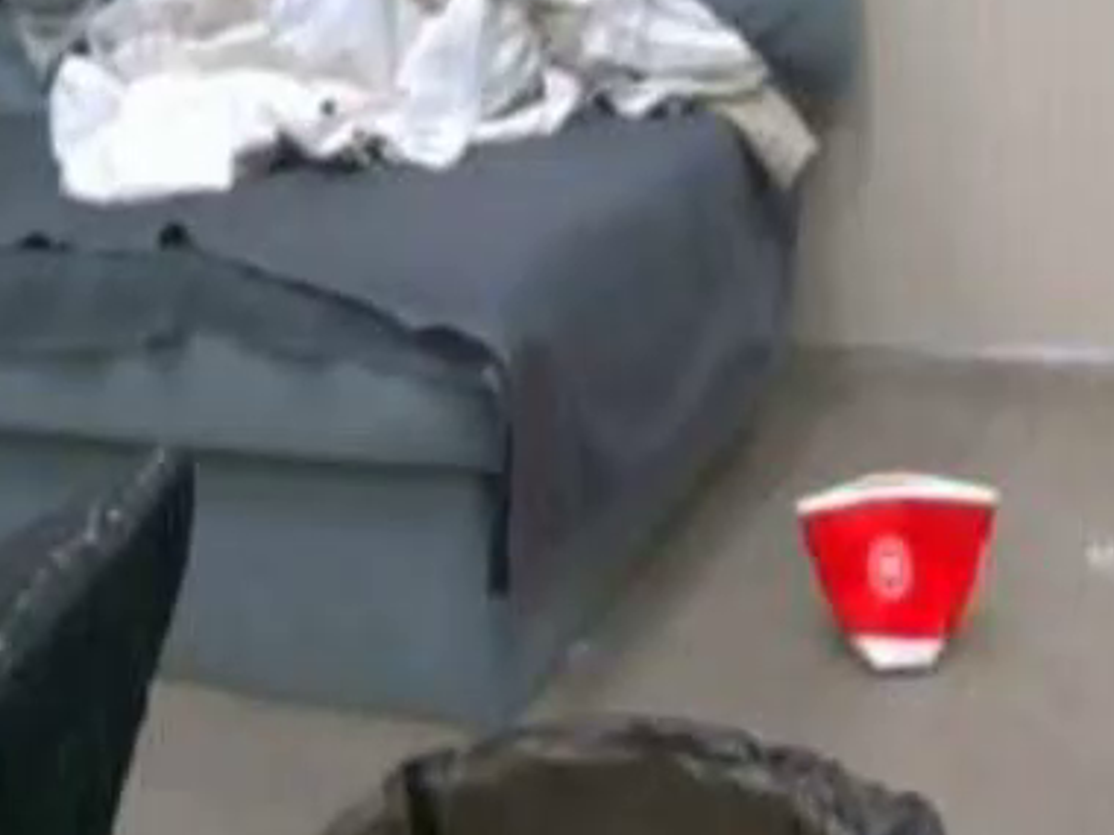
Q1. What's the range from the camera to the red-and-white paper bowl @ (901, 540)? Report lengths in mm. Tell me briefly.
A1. Along the camera's viewing axis, the red-and-white paper bowl @ (901, 540) is 1101 mm out.

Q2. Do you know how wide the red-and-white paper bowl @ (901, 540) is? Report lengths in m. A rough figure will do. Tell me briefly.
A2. The red-and-white paper bowl @ (901, 540) is approximately 0.12 m in width.

